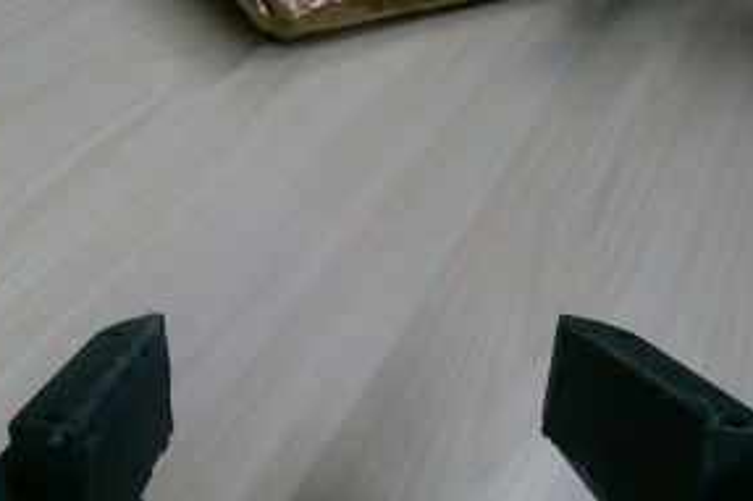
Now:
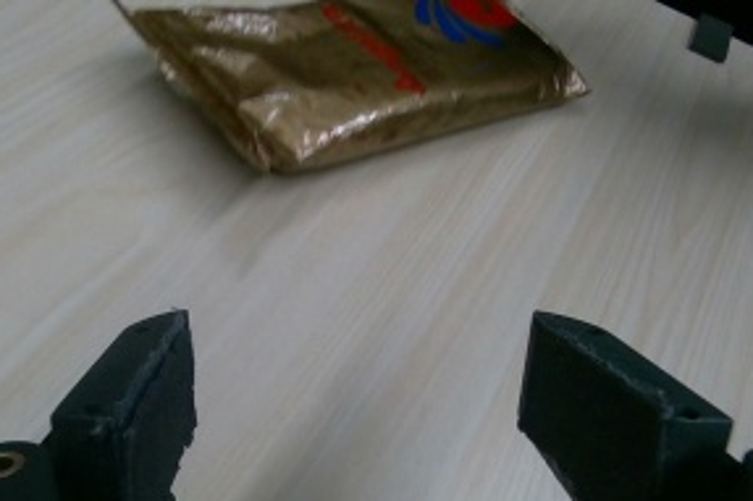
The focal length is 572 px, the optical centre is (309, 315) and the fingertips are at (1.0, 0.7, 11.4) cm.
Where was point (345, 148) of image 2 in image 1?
[337, 12]
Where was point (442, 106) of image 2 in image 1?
out of view
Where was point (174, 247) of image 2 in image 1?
[184, 99]
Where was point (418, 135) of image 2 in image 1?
[406, 7]
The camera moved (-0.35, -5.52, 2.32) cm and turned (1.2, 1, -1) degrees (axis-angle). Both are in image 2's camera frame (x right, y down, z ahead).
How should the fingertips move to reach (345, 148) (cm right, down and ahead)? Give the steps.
Match in image 1: (337, 12)
Lens distortion: small
Without the rotation = (337, 12) rotated by (-1.2, -1, 1) degrees = (332, 28)
Disparity in y = 28 − 148 = -120 px
Pixels from centre = 28 − 315 = -287 px
Depth = (focal length × move down − pixels from centre × move ahead) / disparity = (572 × (-5.52) − (-287) × 2.32) / (-120) = (-3157.44 − (-665.84)) / (-120) = -2491.6 / (-120) = 20.8 cm
Right of the camera = (x − centre x) × depth / focal length = (345 − 309) × 20.8 / 572 = 1.3 cm
Down from the camera = (y − centre y) × depth / focal length = (148 − 315) × 20.8 / 572 = -6.1 cm
Offset = (right, down, depth) − fingertips = (1.3, -6.1, 20.8) − (1.0, 0.7, 11.4) = (0.3, -6.8, 9.4) cm
Would the fingertips close on that exact spot? no
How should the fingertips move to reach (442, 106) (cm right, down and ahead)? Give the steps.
Match in image 1: out of view, so can't triangulate
Depth ≈ 22.5 cm
Right of the camera = (x − centre x) × depth / focal length = (442 − 309) × 22.5 / 572 = 5.2 cm
Down from the camera = (y − centre y) × depth / focal length = (106 − 315) × 22.5 / 572 = -8.2 cm
Offset = (right, down, depth) − fingertips = (5.2, -8.2, 22.5) − (1.0, 0.7, 11.4) = (4.2, -8.9, 11.1) cm
Would the fingertips close on that exact spot? no
